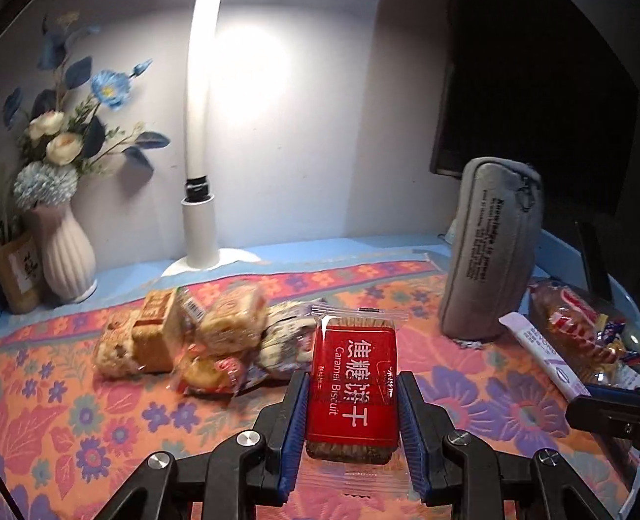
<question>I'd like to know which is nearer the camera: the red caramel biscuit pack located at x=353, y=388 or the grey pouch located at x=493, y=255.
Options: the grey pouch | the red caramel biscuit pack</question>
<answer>the red caramel biscuit pack</answer>
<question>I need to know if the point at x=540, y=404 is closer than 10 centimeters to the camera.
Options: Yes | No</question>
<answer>No</answer>
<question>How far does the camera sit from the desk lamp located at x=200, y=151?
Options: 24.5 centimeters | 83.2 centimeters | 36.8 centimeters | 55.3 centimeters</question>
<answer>36.8 centimeters</answer>
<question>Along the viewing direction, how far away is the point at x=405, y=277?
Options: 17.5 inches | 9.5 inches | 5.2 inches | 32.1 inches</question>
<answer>17.5 inches</answer>
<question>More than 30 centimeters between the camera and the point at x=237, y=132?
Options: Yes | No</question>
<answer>Yes</answer>
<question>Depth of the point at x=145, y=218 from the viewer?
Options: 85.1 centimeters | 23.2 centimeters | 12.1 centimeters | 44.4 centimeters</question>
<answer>44.4 centimeters</answer>
